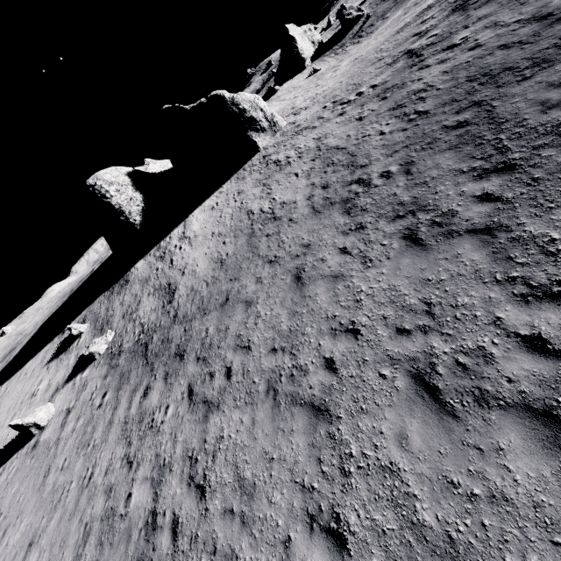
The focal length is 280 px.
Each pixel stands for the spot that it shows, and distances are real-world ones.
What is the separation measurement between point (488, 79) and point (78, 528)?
69.5 ft

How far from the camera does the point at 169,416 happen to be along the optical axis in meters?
10.3

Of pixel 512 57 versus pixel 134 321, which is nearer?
pixel 512 57

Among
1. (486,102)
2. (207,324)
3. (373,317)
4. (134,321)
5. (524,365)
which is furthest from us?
(134,321)

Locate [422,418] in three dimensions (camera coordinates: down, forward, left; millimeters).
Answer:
(2553, 5188, -2618)

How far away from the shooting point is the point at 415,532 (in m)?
4.33

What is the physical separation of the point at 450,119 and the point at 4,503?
24.9 metres

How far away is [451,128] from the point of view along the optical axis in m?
9.81

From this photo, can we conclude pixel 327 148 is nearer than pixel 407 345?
No

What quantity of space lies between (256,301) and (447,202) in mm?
7305

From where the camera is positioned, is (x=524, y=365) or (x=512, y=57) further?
(x=512, y=57)

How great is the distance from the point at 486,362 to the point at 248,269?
1005cm

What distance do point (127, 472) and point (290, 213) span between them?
1245cm

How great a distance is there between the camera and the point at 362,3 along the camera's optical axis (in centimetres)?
6159

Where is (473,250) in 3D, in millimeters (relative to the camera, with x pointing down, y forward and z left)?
(-702, 6512, -4487)

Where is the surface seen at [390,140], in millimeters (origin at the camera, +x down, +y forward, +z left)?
(-6079, 12195, -4783)

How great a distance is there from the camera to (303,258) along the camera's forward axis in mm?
11031

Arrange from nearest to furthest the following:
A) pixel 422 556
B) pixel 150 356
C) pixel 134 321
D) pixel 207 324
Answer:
pixel 422 556 → pixel 207 324 → pixel 150 356 → pixel 134 321

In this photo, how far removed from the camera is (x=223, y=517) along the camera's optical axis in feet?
21.7

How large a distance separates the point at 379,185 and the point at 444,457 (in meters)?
9.00

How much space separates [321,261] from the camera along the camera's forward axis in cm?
1016

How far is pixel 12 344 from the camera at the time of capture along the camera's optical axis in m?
71.4

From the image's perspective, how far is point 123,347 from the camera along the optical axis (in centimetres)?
1650
